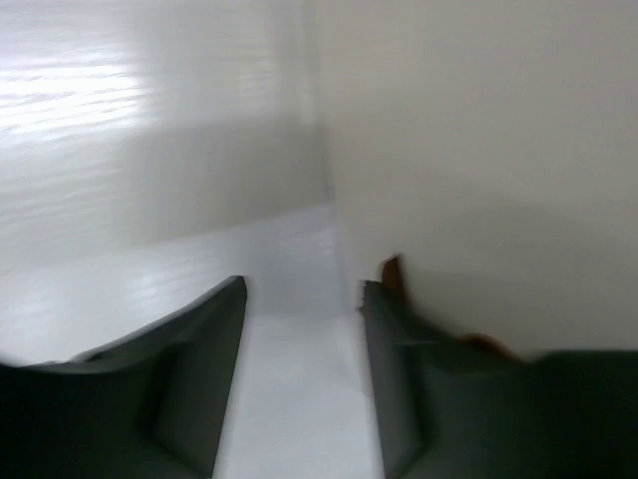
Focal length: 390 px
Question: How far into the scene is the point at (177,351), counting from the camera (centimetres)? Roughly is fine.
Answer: 8 cm

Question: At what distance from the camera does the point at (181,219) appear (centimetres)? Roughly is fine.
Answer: 17 cm

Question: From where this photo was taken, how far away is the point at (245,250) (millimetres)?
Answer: 181 mm

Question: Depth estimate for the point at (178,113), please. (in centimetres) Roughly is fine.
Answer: 15 cm

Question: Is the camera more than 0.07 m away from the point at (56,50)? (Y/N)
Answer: Y

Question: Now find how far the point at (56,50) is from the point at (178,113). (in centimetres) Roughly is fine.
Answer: 4 cm

